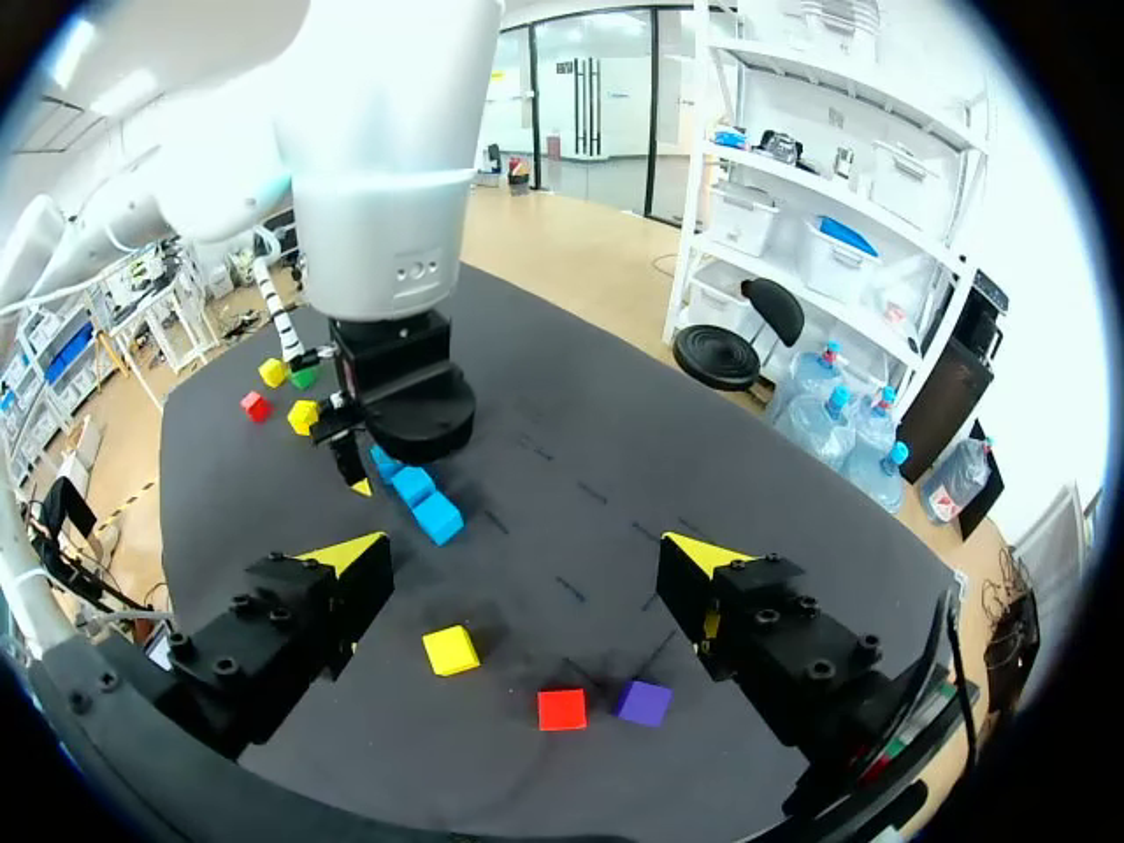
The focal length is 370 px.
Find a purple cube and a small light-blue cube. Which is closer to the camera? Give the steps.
Purple cube: pixel (645, 701), depth ≈ 18.4 cm
Small light-blue cube: pixel (434, 513), depth ≈ 29.5 cm
Comparison: 18.4 < 29.5
Answer: purple cube
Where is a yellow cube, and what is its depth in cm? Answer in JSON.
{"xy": [450, 650], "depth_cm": 21.4}
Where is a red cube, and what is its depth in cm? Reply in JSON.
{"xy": [559, 706], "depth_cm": 18.6}
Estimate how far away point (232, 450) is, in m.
0.373
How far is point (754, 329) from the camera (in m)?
1.349
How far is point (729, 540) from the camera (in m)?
0.296
